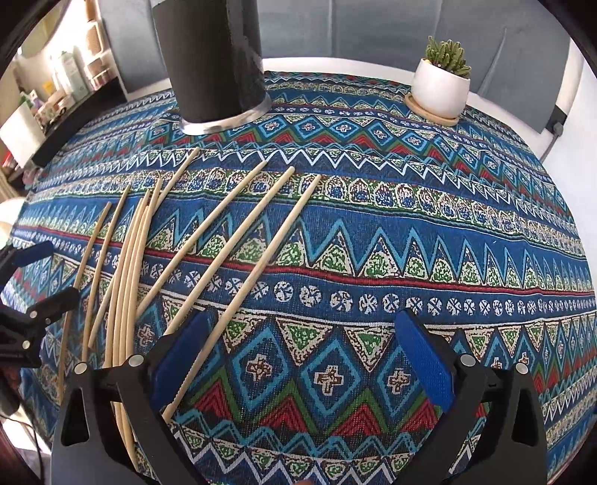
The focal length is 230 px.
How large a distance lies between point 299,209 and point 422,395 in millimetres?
134

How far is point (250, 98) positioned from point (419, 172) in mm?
182

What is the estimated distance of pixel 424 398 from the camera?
8.9cm

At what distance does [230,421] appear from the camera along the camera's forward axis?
87 mm

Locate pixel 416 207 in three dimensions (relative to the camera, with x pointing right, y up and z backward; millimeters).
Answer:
(86, 29, -150)

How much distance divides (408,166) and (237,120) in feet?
0.571

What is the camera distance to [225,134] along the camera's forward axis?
205 mm

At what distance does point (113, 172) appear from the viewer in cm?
19.3

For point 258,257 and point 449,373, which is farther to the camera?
point 258,257

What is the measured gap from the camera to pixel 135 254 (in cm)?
13.1

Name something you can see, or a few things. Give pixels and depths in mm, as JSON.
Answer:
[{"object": "holder", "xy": [215, 59], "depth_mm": 146}, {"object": "white pot", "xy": [442, 87], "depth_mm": 182}]

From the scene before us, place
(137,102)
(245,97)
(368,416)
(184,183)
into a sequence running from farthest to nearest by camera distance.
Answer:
(137,102) → (245,97) → (184,183) → (368,416)

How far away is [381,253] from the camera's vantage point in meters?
0.133

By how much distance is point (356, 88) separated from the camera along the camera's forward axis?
262 mm

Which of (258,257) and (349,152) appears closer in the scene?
(258,257)

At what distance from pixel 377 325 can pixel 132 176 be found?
0.820 ft

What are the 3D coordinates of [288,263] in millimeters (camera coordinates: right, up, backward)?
(-5, -9, -131)

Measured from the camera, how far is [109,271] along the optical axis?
0.130 metres
